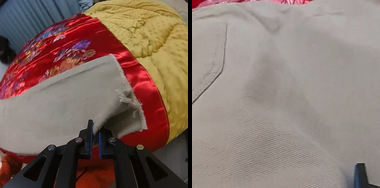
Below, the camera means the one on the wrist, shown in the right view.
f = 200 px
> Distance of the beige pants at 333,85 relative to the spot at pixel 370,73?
3.6 cm.
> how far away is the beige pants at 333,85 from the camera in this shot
16.1 cm.
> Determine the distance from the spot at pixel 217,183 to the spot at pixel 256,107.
5.1 cm.
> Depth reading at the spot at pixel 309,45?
19.1 cm.
